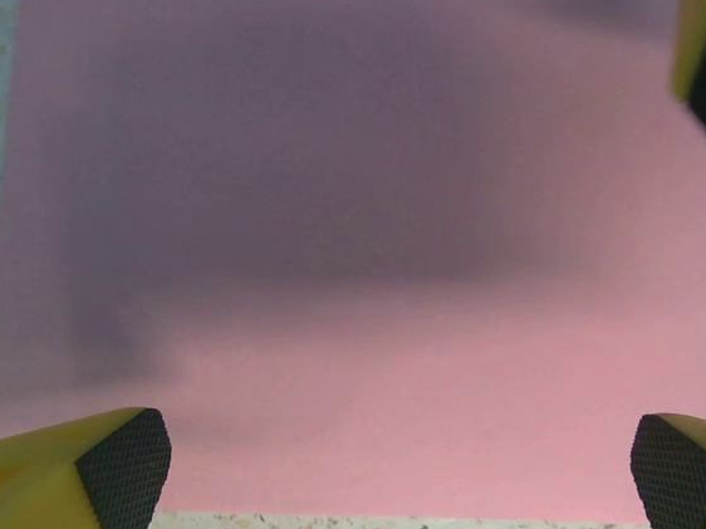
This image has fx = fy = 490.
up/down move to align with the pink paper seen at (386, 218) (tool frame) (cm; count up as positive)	3
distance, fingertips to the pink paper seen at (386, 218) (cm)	5
